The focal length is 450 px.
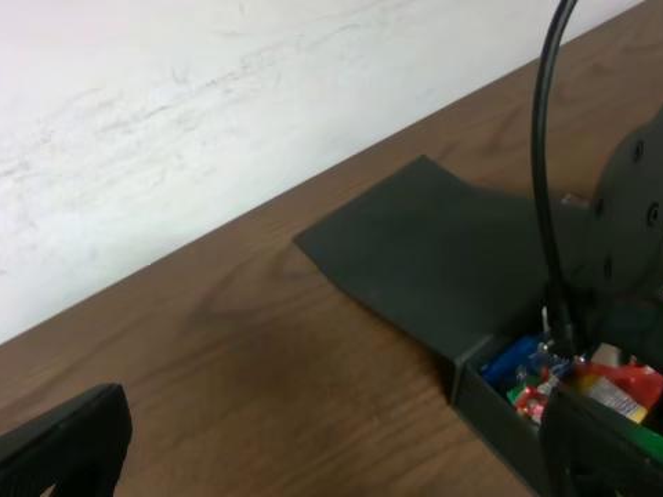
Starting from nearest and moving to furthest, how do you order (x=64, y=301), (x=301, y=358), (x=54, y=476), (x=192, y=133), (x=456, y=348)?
(x=54, y=476) < (x=456, y=348) < (x=301, y=358) < (x=192, y=133) < (x=64, y=301)

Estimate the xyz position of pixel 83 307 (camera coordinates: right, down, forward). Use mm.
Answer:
(-275, 65, 493)

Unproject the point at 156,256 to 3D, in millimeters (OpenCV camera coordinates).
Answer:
(-209, 9, 534)

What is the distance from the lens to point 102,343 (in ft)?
1.507

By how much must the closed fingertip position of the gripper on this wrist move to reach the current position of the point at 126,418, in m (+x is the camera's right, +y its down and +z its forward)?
(-0.043, 0.003, 0.001)

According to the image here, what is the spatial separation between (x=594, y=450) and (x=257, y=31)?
454 mm

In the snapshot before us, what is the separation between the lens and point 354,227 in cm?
50.8

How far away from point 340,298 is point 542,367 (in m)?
0.195

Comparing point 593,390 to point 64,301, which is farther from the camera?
point 64,301

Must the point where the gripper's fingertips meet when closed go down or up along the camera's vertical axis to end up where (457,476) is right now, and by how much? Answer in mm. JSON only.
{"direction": "down", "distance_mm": 141}

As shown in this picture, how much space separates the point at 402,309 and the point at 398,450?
0.372 feet

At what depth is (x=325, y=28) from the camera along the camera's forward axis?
0.472 meters

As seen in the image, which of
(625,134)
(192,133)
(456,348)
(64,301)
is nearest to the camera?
(456,348)

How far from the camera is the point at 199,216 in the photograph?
532 mm

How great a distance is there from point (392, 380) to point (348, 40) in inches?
14.29

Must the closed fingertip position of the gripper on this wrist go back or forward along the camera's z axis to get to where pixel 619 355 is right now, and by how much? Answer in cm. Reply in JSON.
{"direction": "forward", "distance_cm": 12.1}

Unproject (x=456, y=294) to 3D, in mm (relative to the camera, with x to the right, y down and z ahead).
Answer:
(106, 39, 379)

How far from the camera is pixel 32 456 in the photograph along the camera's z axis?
67mm

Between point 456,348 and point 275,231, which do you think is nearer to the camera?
point 456,348

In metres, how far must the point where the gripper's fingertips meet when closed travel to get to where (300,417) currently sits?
0.312

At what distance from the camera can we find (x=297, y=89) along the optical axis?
499 millimetres

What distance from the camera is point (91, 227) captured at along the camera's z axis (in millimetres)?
469

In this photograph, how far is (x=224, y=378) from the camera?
0.417m

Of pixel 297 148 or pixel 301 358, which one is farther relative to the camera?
pixel 297 148

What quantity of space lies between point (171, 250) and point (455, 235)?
329 millimetres

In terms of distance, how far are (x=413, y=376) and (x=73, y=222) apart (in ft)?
1.209

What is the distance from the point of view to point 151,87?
1.366ft
